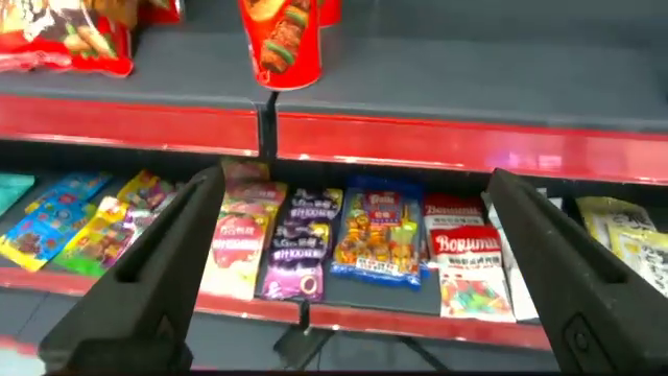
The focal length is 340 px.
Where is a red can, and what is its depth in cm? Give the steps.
Pixel: (282, 24)
Opposite edges: (250, 46), (319, 42)
Size in pixels = √((319 − 250)² + (46 − 42)²) = 69 px
Real size ≈ 5.7 cm
Distance = focal length × real size ÷ size in pixels = 340 × 5.7 ÷ 69 = 28.1 cm
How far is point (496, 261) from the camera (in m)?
0.596
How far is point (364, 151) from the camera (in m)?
0.281
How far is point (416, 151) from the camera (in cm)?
27.7
